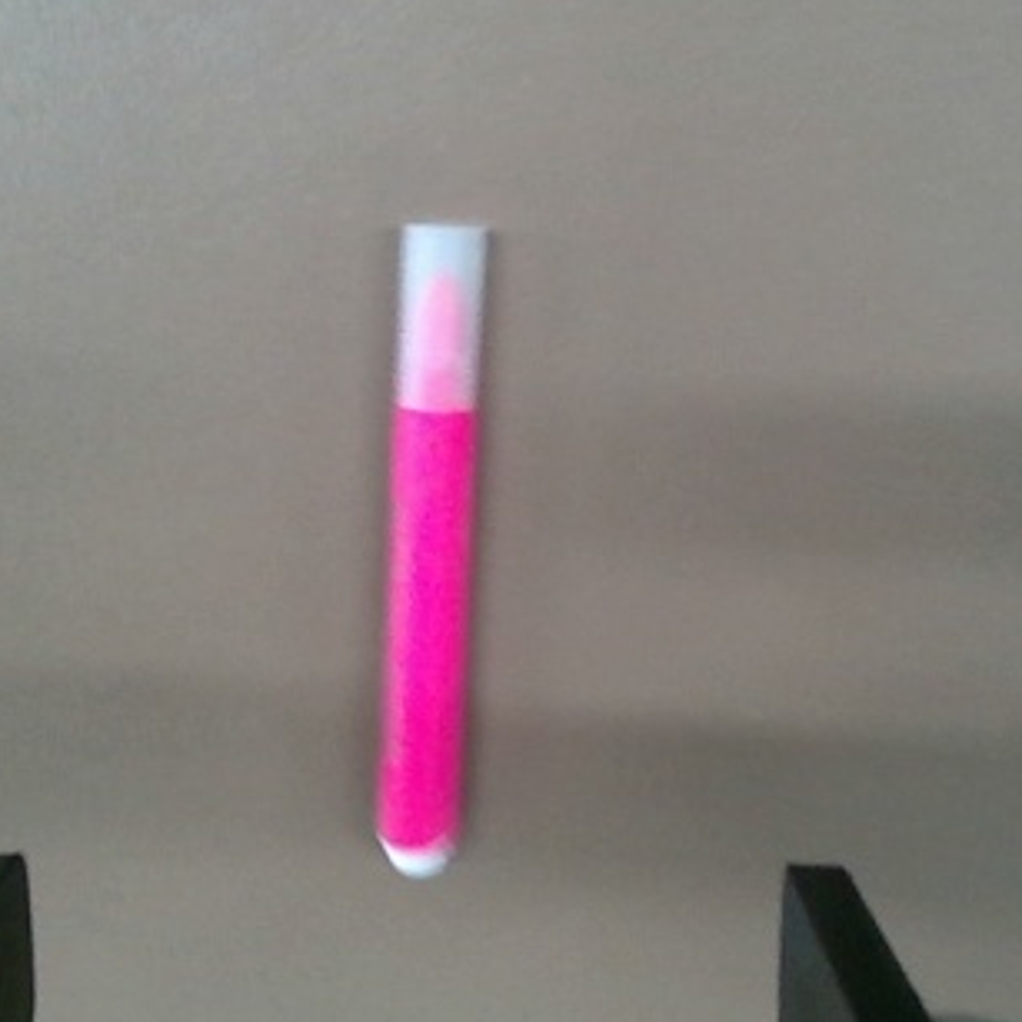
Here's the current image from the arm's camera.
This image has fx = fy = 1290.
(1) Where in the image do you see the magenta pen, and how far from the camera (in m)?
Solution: [434, 590], 0.258 meters
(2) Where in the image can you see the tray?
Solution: This photo doesn't show any tray.
